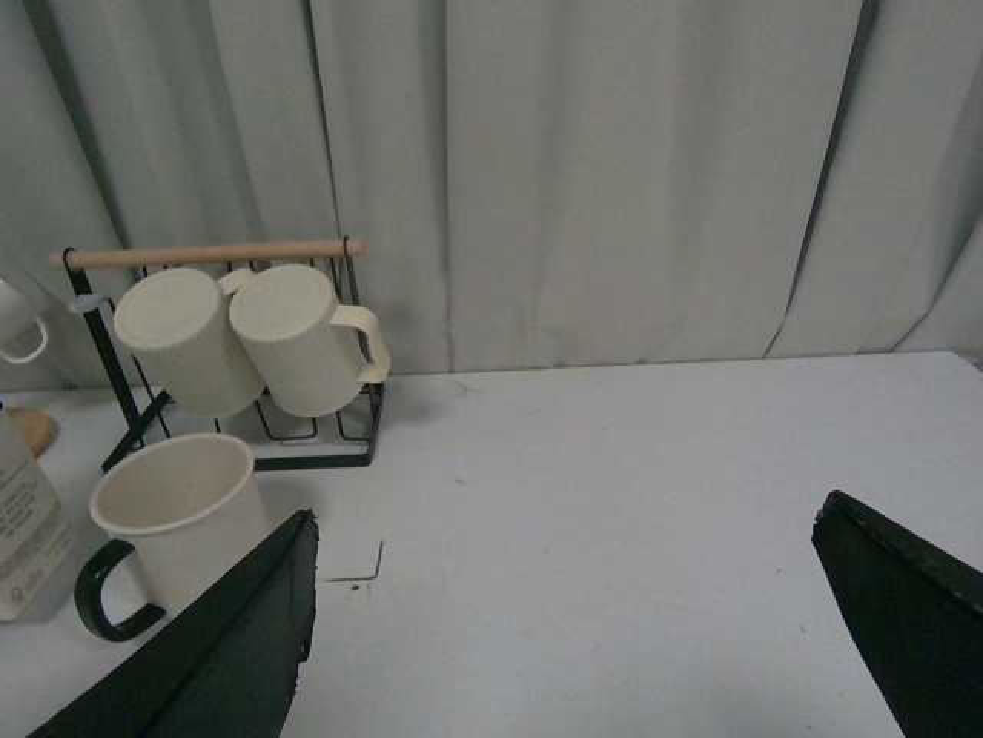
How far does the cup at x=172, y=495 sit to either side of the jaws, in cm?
Left by 23.1 centimeters

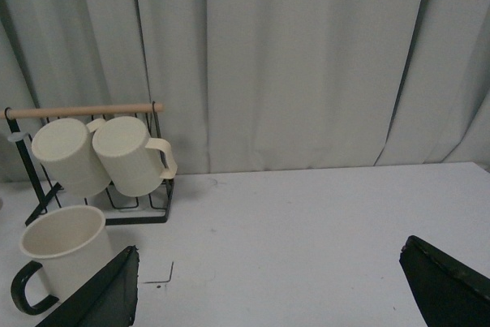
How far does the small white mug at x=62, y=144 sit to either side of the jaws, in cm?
Left by 23.3 centimeters

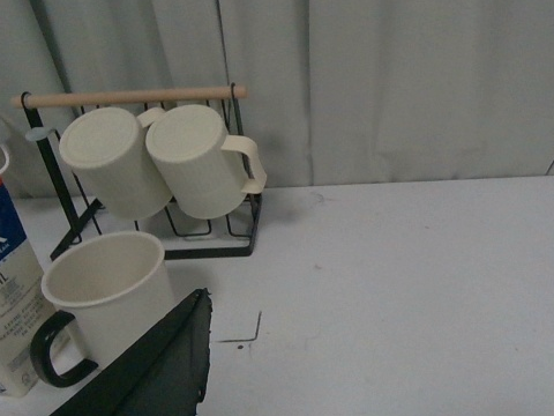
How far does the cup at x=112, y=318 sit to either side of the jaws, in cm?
Left by 18.8 centimeters

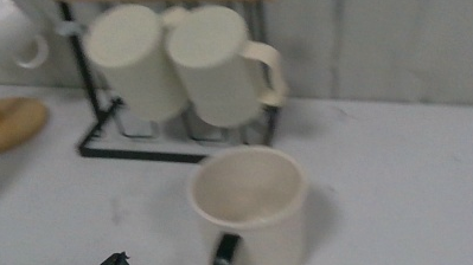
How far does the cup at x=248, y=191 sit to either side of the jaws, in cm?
Left by 2.3 centimeters

